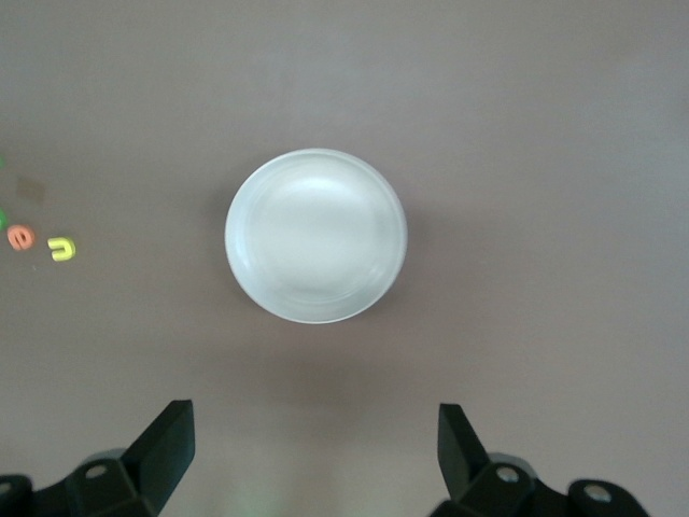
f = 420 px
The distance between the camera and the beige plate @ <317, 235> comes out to 19 in.
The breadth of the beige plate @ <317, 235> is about 8 in.
